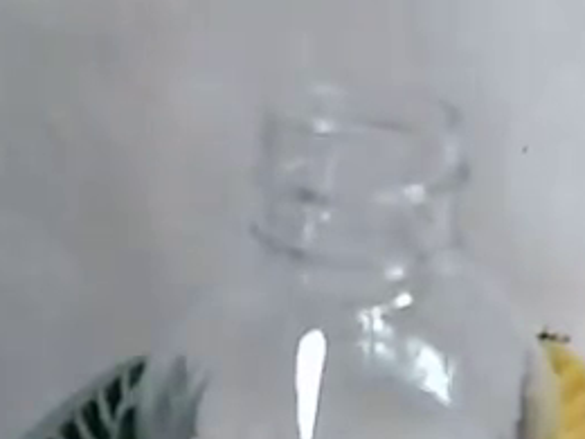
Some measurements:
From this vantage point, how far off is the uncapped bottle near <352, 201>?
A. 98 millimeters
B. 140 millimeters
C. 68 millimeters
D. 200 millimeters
B
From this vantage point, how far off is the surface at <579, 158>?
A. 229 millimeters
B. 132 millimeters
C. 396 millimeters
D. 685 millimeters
B
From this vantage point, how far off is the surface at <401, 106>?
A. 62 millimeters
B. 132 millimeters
B
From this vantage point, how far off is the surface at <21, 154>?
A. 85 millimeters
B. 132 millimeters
B
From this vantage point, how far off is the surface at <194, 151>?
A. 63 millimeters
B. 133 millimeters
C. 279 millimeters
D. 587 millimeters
B
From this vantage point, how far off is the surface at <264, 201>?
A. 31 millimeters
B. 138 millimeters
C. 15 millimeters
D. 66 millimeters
B
